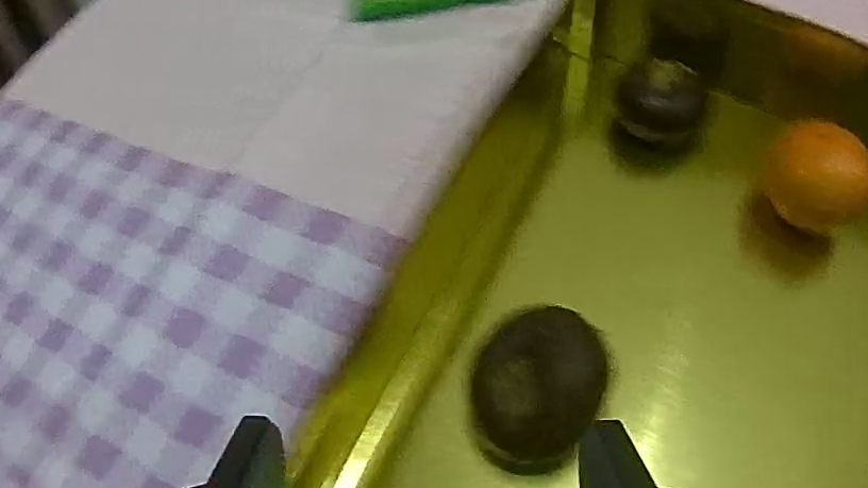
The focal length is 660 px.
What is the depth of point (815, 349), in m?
0.185
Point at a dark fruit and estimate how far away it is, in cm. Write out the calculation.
Pixel: (540, 373)
Edges: (488, 448), (585, 321)
Span in pixels = sqrt((585 - 488)^2 + (448 - 321)^2) = 160 px
Actual span: about 4.1 cm
Depth = focal length * actual span / span in pixels = 660 * 4.1 / 160 = 16.9 cm
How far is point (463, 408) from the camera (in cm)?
18.7
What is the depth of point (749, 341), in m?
0.189
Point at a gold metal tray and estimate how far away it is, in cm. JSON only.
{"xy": [836, 397], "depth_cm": 17.5}
